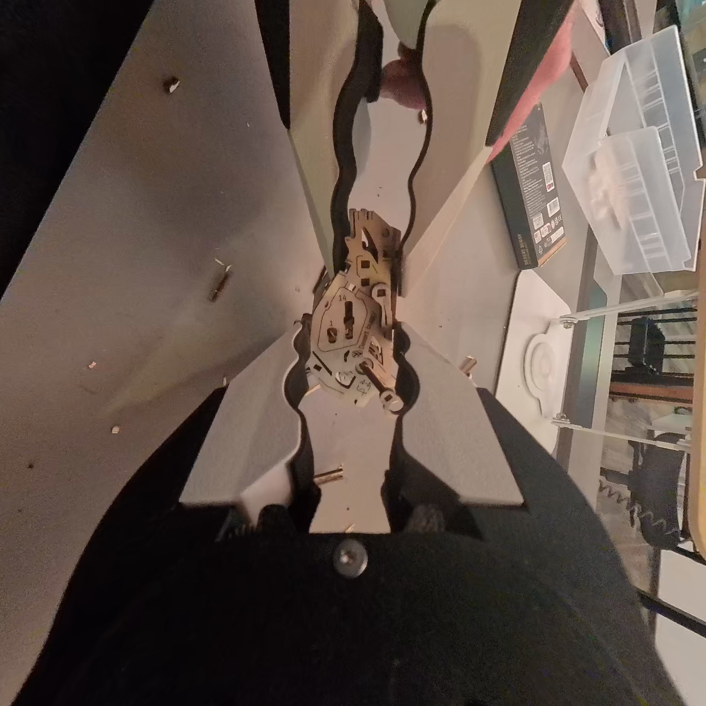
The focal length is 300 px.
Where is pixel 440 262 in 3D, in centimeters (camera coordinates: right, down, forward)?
(8.7, -9.0, 29.5)

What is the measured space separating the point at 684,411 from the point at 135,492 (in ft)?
15.933

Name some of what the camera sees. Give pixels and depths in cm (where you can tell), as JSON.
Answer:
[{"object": "model", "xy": [351, 324], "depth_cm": 14.2}, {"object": "clear plastic organiser", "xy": [641, 153]}, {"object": "short metal pin", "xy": [328, 477], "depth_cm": 21.9}, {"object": "dark box", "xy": [531, 198], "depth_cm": 34.1}, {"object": "dark stick", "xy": [219, 284], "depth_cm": 17.7}]

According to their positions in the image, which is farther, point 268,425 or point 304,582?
point 268,425

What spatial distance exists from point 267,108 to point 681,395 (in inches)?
105.10

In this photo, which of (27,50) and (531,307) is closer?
(27,50)

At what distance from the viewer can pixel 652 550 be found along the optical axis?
3117 millimetres

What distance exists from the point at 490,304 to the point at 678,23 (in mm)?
5547

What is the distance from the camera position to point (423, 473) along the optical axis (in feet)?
0.222

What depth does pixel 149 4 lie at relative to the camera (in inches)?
6.32

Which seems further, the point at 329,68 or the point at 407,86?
the point at 407,86

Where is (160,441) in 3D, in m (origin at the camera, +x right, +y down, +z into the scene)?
(-0.107, 0.049, 0.165)

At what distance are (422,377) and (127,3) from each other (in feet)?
0.799

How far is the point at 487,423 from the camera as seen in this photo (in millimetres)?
80

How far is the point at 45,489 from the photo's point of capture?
0.139 meters

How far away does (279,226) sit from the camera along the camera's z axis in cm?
20.3

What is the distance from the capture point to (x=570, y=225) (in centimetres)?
46.3

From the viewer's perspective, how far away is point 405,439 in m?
0.075
